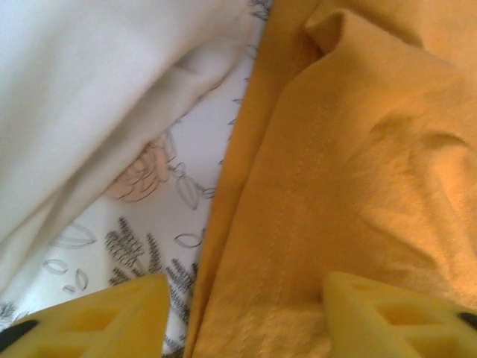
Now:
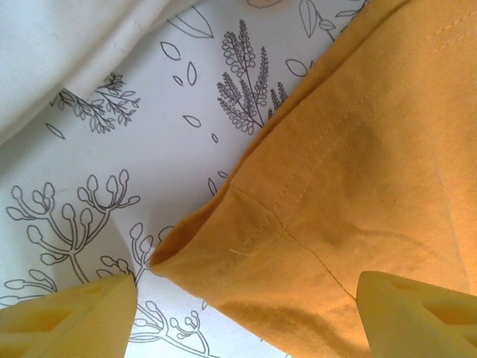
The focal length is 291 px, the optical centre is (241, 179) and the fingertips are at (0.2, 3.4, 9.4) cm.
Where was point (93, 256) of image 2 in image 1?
out of view
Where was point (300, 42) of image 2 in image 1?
[186, 216]
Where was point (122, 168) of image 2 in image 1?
out of view
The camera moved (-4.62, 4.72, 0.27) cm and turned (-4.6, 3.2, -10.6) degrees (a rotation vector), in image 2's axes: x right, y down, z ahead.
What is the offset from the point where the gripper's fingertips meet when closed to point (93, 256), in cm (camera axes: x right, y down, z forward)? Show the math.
Same point in image 1: out of view, so can't triangulate
Depth by eye ≈ 9.1 cm
Right of the camera = (x - centre x) · depth / focal length = (93 - 241) · 9.1 / 291 = -4.6 cm
Down from the camera = (y - centre y) · depth / focal length = (256 - 179) · 9.1 / 291 = 2.4 cm
From the fingertips = (right, down, depth) - fingertips = (-4.6, 2.4, 9.1) - (0.2, 3.4, 9.4) = (-4.8, -1.0, -0.3) cm
Would closing now pinch that exact spot? maybe
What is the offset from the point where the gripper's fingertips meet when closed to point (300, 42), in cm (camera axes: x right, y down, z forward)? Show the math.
Same point in image 1: (186, 216)
Lens distortion: small
Without the rotation = (186, 216) rotated by (4.6, -3.2, 10.6) degrees = (166, 181)
Shift in y = 181 - 42 = 139 px
Pixels from centre = 181 - 179 = 2 px
Depth = (focal length · move down - pixels from centre · move ahead) / shift = (291 · 4.72 - 2 · 0.27) / 139 = (1373.52 - 0.54) / 139 = 1372.98 / 139 = 9.9 cm
Right of the camera = (x - centre x) · depth / focal length = (300 - 241) · 9.9 / 291 = 2.0 cm
Down from the camera = (y - centre y) · depth / focal length = (42 - 179) · 9.9 / 291 = -4.7 cm
From the fingertips = (right, down, depth) - fingertips = (2.0, -4.7, 9.9) - (0.2, 3.4, 9.4) = (1.8, -8.1, 0.5) cm
Would closing now pinch that exact spot? no
